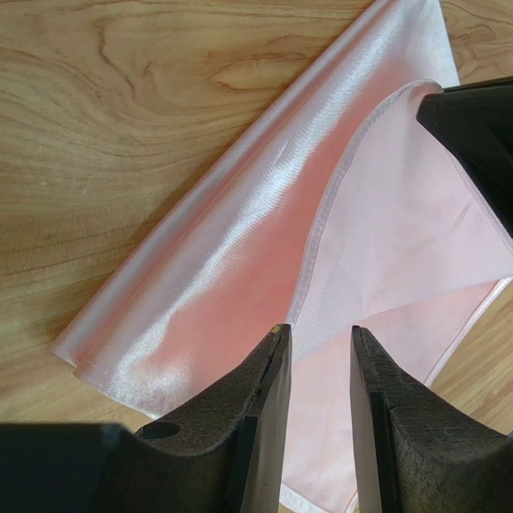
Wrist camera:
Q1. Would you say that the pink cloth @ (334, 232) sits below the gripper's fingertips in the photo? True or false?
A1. false

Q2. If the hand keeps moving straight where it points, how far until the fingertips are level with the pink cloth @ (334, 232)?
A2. approx. 0.103 meters

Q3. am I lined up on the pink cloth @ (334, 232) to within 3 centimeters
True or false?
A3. false

